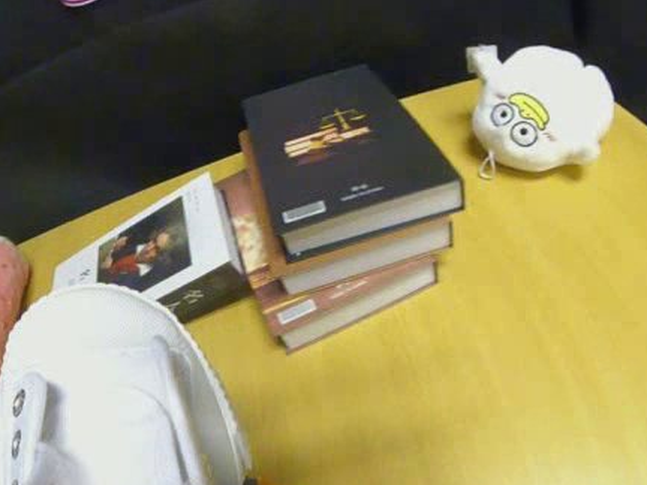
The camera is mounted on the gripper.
- Judge whether pixel (447, 400) lies more than 30 cm away from the camera.
- yes
- closest to cam between pixel (303, 163) and pixel (265, 95)?
- pixel (303, 163)
- What is the distance between the camera and pixel (423, 63) (cm)?
- 81.8 cm
- How far does the camera sit from pixel (418, 229) (cm)?
- 43.2 cm
- Between pixel (608, 392) and pixel (466, 232), how much farther out is the latter (cm)?
- 16.1 cm
